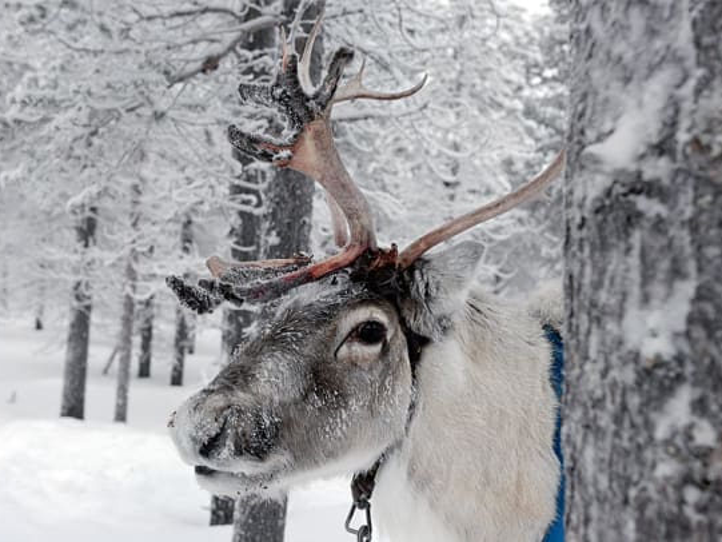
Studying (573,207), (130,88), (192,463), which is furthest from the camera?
(130,88)

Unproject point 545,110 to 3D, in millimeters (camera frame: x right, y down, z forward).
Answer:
(4583, -4001, 16869)

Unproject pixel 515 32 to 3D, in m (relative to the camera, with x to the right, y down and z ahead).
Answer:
(4.36, -6.71, 19.11)

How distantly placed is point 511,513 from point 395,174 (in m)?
11.4

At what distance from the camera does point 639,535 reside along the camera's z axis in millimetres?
925

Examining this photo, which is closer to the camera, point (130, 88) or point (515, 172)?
point (130, 88)

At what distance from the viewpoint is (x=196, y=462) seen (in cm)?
226

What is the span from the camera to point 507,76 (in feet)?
56.4

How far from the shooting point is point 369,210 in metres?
2.80

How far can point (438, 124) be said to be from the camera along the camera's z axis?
745cm

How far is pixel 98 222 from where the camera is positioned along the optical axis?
16482mm

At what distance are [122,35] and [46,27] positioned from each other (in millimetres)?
702

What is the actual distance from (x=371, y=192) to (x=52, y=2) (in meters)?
3.87

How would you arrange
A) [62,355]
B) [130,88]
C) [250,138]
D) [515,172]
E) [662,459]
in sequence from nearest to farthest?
[662,459] → [250,138] → [130,88] → [515,172] → [62,355]

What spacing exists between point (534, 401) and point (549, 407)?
0.06m

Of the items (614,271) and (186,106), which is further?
(186,106)

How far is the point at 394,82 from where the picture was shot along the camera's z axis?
761cm

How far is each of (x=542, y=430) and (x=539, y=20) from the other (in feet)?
69.5

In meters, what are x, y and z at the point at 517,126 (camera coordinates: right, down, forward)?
(3.70, -3.43, 16.07)

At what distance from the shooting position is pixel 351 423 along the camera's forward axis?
8.16 feet

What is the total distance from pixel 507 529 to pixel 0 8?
28.2 feet

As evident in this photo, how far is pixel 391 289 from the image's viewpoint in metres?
2.66

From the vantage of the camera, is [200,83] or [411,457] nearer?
[411,457]
